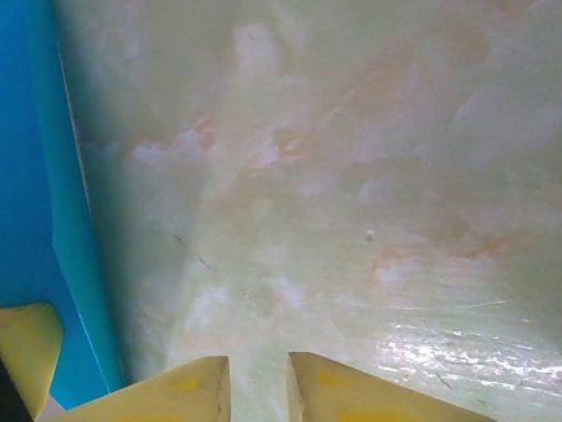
Using depth, how far is point (70, 321) from point (69, 44)?
Answer:
roughly 10.5 centimeters
What's the length of the vector from point (222, 134) to point (66, 340)?
Answer:
roughly 10.9 centimeters
Work out how far point (96, 151) is from point (94, 421).
Answer:
roughly 13.7 centimeters
